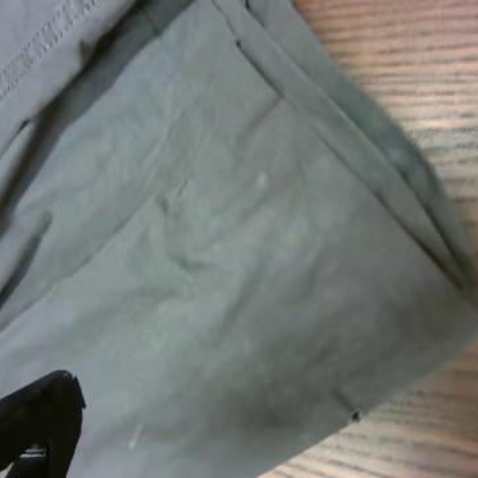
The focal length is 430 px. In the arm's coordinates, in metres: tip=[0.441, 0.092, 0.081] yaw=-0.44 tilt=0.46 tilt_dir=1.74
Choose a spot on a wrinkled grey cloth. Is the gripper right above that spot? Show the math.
Wrinkled grey cloth: at (159, 223)
Going straight down, the gripper lands at: (339, 310)
Error right in the image ≈ -0.083 m
Error up in the image ≈ 0.035 m
Image right, in the arm's axes = (cos(yaw), sin(yaw)) = (cos(-0.44), sin(-0.44)) = (0.905, -0.426)
Image up, in the arm's axes = (-sin(yaw), cos(yaw)) = (0.426, 0.905)
Move = error right × image right + error up × image up = -0.083 × (0.905, -0.426) + 0.035 × (0.426, 0.905) = (-0.060, 0.067) m
Target = tip + move = (0.441, 0.092) + (-0.060, 0.067) = (0.381, 0.159) m
Distance to move = √((-0.060)² + 0.067²) = 0.090 m
Lined up (within 0.02 m)? 0.090 ≥ 0.02, so no
